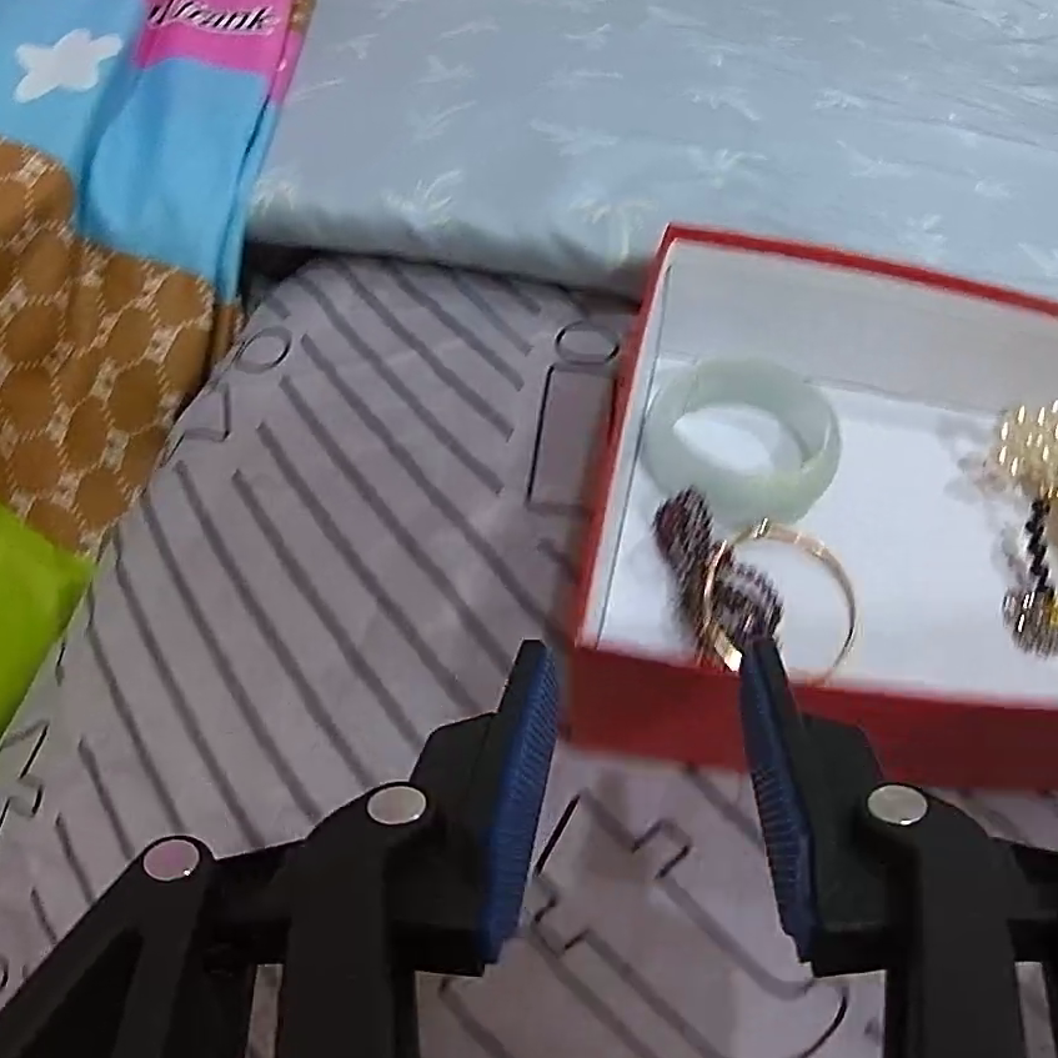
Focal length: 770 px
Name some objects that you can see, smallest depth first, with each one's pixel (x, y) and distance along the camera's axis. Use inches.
dark brown bead bracelet: [746, 603], 9.6 in
pale jade bangle: [736, 499], 10.2 in

